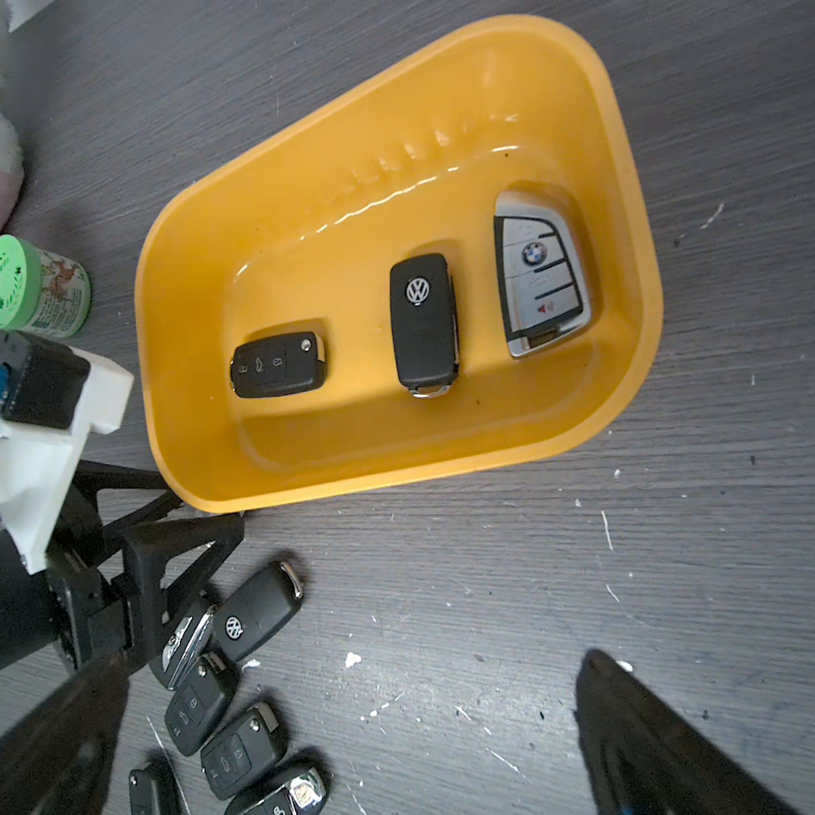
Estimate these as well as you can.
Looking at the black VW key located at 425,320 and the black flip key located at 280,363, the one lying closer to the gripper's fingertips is the black VW key.
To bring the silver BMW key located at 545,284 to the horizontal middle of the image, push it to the left.
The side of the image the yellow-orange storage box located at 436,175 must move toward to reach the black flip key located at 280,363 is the left.
